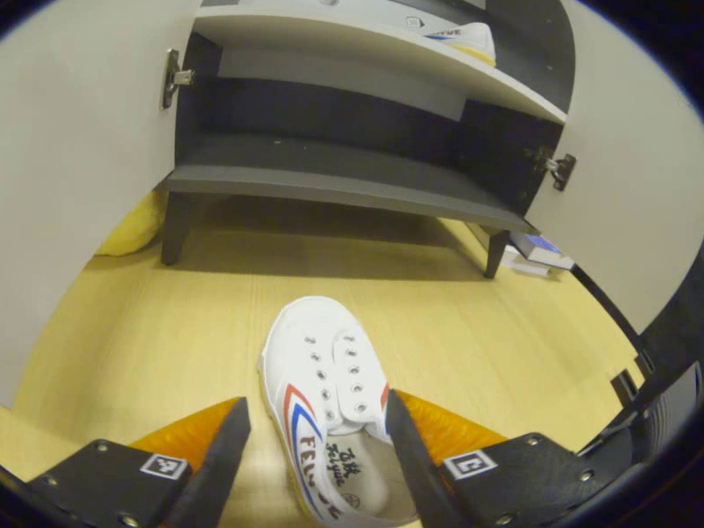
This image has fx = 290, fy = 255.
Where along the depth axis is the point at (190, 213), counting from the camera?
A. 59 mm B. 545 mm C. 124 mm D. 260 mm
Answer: D
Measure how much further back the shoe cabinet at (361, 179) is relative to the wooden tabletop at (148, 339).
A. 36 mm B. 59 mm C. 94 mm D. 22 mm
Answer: C
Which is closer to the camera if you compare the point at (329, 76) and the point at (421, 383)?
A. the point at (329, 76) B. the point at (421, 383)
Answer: B
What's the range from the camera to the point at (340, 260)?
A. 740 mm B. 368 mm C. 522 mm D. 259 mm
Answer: B
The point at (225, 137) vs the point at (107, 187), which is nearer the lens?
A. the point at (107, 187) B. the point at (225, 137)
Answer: A
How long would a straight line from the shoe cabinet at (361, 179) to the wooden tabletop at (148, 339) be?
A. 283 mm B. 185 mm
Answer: A
